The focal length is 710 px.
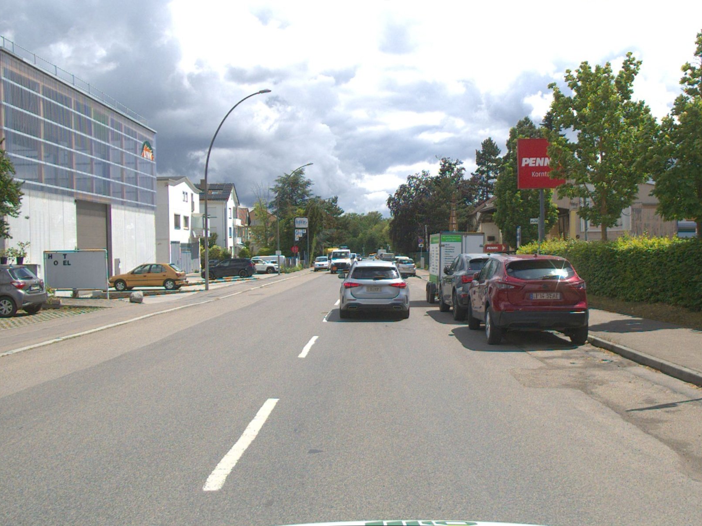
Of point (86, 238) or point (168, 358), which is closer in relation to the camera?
point (168, 358)

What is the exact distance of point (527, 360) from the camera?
35.7 ft

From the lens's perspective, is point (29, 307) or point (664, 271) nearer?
point (664, 271)

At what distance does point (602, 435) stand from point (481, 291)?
8119mm

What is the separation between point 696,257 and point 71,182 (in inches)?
1583

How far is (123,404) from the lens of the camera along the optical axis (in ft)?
26.0

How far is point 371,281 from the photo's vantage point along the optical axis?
1721 centimetres

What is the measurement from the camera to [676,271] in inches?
629

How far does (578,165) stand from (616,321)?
24.9 feet

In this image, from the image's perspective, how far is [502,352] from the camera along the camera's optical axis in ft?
39.4

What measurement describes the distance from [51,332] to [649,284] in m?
14.5

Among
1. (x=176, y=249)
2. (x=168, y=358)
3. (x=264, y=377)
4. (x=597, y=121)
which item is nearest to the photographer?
(x=264, y=377)

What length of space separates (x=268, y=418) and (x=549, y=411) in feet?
9.44

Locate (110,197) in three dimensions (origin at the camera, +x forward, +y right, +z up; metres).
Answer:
(52.36, -17.48, 4.56)

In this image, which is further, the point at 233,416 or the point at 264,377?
the point at 264,377

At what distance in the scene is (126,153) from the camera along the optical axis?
5532 cm

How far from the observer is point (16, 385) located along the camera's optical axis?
959 centimetres

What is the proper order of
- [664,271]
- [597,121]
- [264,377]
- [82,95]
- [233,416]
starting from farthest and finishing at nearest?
[82,95] → [597,121] → [664,271] → [264,377] → [233,416]

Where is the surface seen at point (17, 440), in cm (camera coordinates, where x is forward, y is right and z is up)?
(647, -297, -151)

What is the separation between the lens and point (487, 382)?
898 centimetres

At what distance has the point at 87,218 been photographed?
48.5 m

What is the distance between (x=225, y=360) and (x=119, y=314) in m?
11.8

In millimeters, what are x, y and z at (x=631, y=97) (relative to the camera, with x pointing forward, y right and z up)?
(22438, 9045, 5100)
